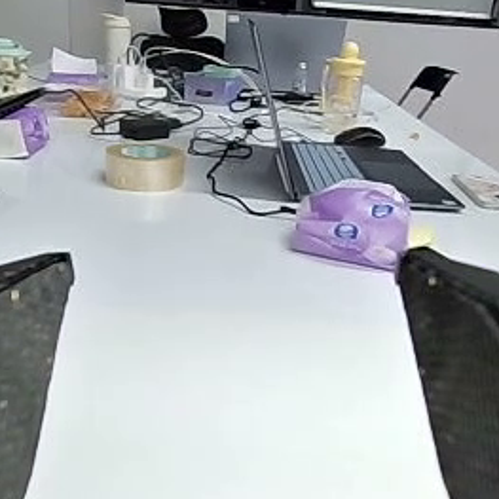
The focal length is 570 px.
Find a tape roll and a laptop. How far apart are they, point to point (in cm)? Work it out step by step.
Tape roll: pixel (137, 166), depth: about 76.4 cm
Laptop: pixel (310, 166), depth: about 89.3 cm
Gap across the image: about 24.4 cm
Depth gap = 89.3 - 76.4 = 12.9 cm
Distance = sqrt(gap across the image^2 + depth gap^2) = sqrt(24.4^2 + 12.9^2) = 27.6 cm
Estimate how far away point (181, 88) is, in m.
1.443
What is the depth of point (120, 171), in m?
0.772
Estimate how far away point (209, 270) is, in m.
0.567
